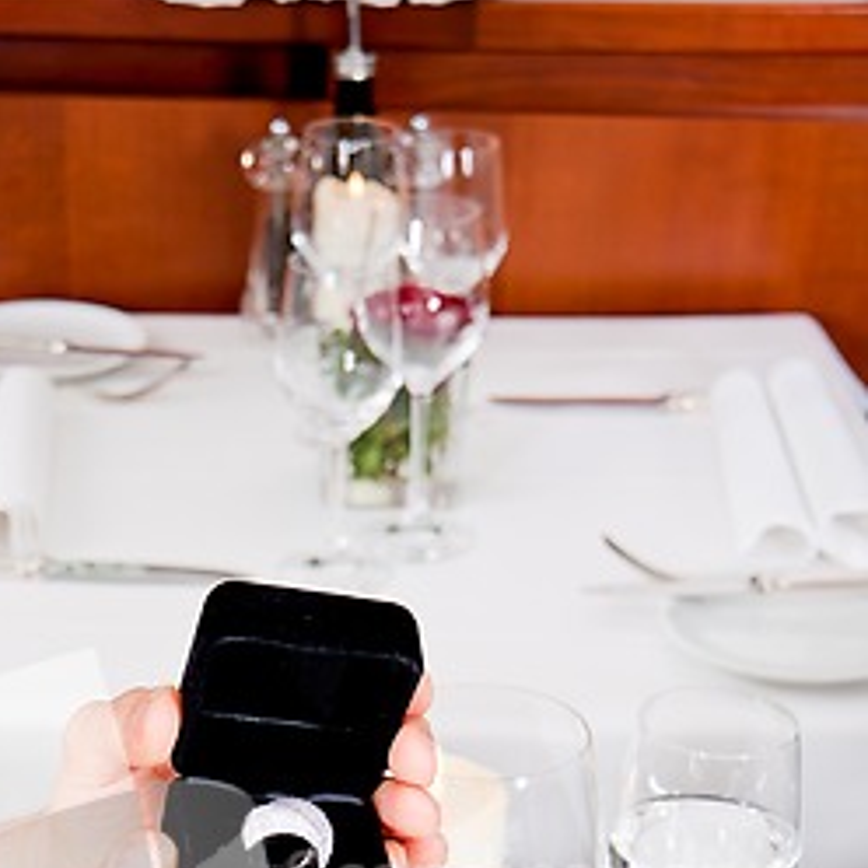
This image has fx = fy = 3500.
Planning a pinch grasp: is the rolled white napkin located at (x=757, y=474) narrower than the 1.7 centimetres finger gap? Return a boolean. False
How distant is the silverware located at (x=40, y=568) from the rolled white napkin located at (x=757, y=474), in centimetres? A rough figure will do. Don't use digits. Forty-one centimetres
